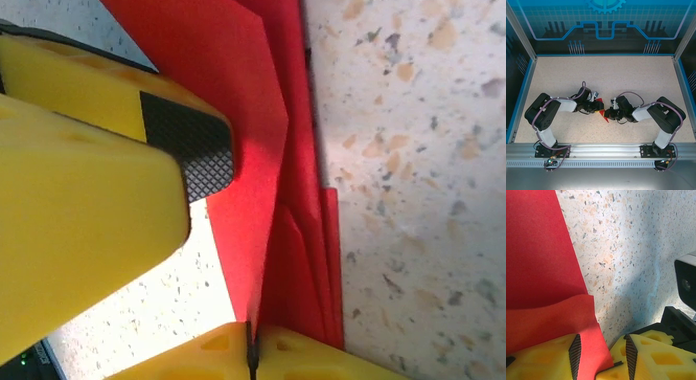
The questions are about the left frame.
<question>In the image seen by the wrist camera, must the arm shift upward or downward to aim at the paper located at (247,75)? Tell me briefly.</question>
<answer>Go up.</answer>
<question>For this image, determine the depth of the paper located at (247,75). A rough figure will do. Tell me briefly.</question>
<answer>I'd say 83 mm.</answer>
